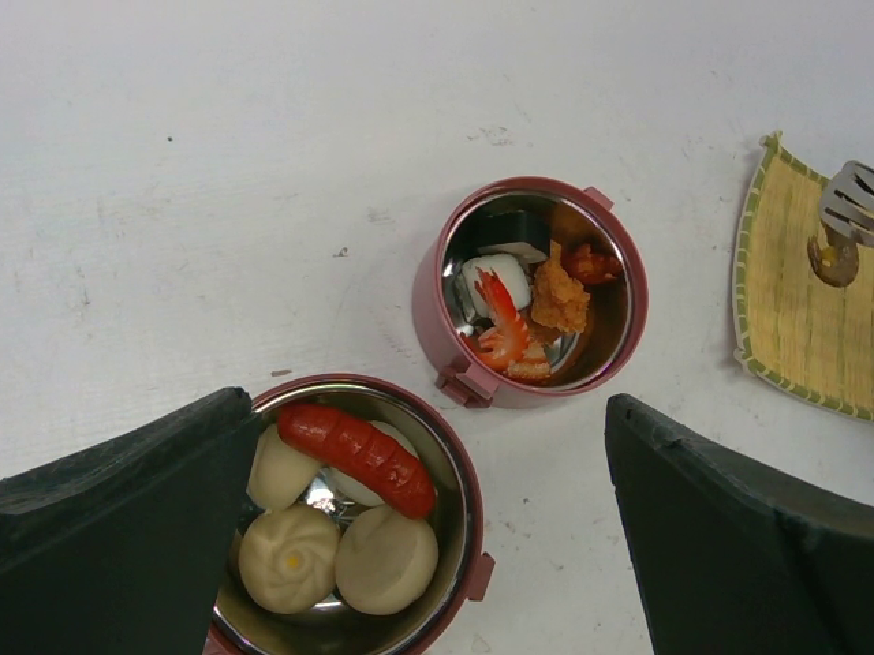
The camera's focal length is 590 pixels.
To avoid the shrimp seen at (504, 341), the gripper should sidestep left.
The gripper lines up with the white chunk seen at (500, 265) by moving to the right.
